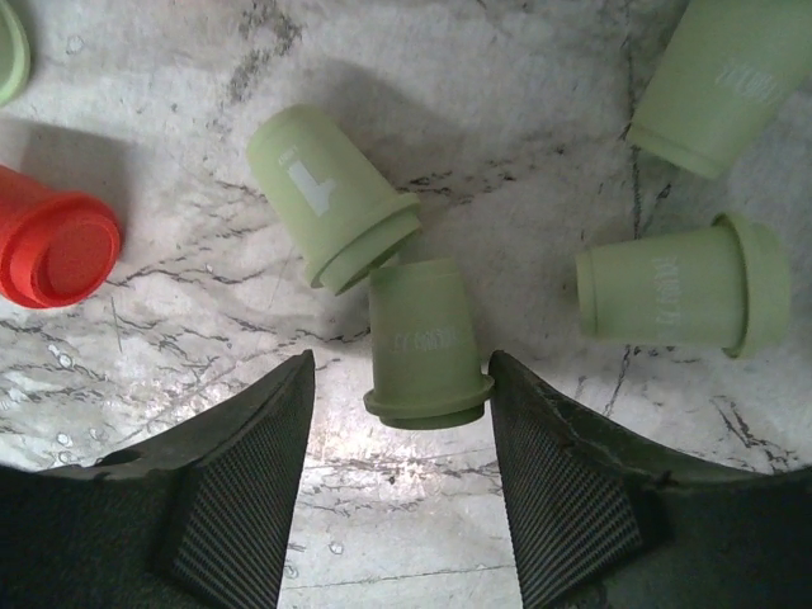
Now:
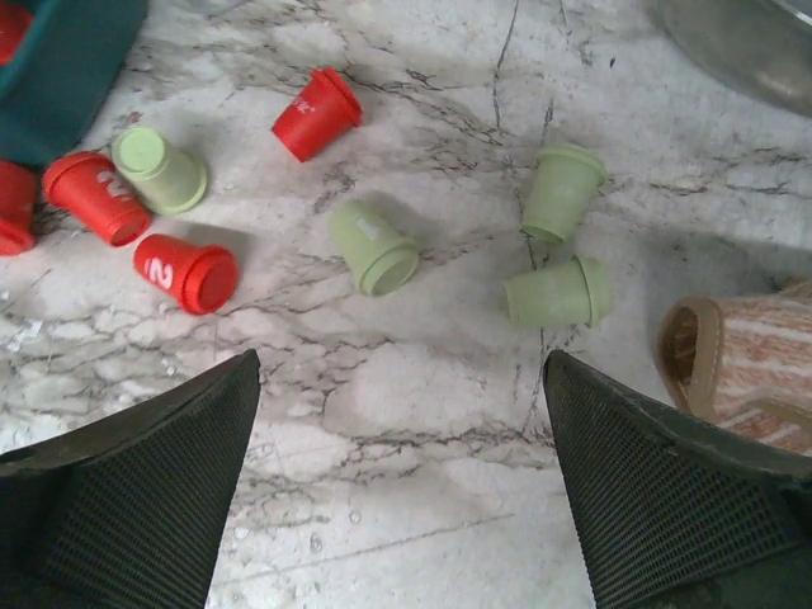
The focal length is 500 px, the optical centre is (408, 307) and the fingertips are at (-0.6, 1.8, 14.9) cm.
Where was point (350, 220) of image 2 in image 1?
[279, 162]
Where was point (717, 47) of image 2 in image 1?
out of view
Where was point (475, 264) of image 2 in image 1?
[527, 203]
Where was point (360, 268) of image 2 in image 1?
[309, 255]
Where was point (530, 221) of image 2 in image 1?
[648, 141]
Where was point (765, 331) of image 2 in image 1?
out of view
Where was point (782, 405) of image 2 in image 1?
out of view
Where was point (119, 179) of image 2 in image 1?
out of view
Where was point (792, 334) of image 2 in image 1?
out of view
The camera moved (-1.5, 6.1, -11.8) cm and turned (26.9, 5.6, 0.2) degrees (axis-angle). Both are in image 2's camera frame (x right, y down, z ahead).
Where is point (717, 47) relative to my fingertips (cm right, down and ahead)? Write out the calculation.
Same point in image 1: out of view, so can't triangulate
Depth ≈ 25.0 cm
Right of the camera ≈ 15.7 cm
Down from the camera ≈ -13.2 cm
From the fingertips = (right, down, depth) − fingertips = (15.7, -13.2, 25.0) − (-0.6, 1.8, 14.9) = (16.3, -15.0, 10.1) cm
Between the fingers? no
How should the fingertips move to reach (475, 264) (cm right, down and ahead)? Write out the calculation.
Same point in image 1: (527, 203)
Lens distortion: small
Corrected for the turn = (527, 203) rotated by (-26.9, -5.6, -0.2) degrees = (477, 442)
Parallax in y = 442 − 264 = 178 px
Pixels from centre = 442 − 307 = 135 px
Depth = (focal length × move down − pixels from centre × move ahead) ÷ parallax = (500 × 6.1 − 135 × (-11.8)) ÷ 178 = (3050 − (-1593)) ÷ 178 = 4643 ÷ 178 = 26.1 cm
Right of the camera = (x − centre x) × depth ÷ focal length = (475 − 408) × 26.1 ÷ 500 = 3.5 cm
Down from the camera = (y − centre y) × depth ÷ focal length = (264 − 307) × 26.1 ÷ 500 = -2.2 cm
From the fingertips = (right, down, depth) − fingertips = (3.5, -2.2, 26.1) − (-0.6, 1.8, 14.9) = (4.1, -4.0, 11.2) cm
Between the fingers? no
